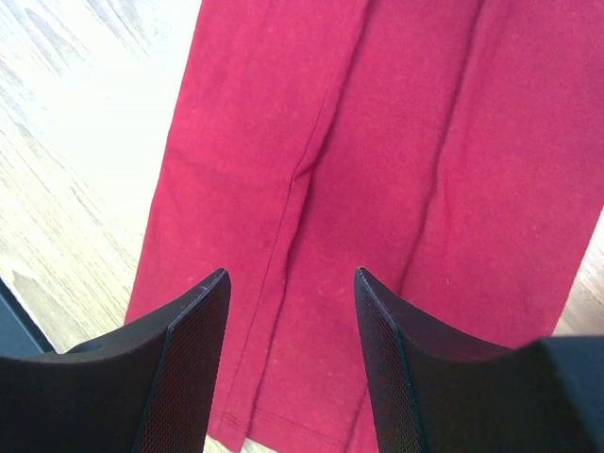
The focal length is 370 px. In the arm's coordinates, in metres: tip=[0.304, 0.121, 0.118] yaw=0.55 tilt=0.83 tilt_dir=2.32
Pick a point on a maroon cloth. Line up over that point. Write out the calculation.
Maroon cloth: at (413, 141)
Where the gripper would land: (328, 247)
Error right in the picture ≈ 0.055 m
Error up in the picture ≈ 0.068 m
Picture right, in the arm's axes = (cos(yaw), sin(yaw)) = (cos(0.55), sin(0.55)) = (0.853, 0.523)
Picture up, in the arm's axes = (-sin(yaw), cos(yaw)) = (-0.523, 0.853)
Move = error right × picture right + error up × picture up = 0.055 × (0.853, 0.523) + 0.068 × (-0.523, 0.853) = (0.011, 0.087) m
Goal = tip + move = (0.304, 0.121) + (0.011, 0.087) = (0.315, 0.208) m
Length of the move = √(0.011² + 0.087²) = 0.088 m
Lined up before the move (within 0.02 m)? 0.088 ≥ 0.02, so no
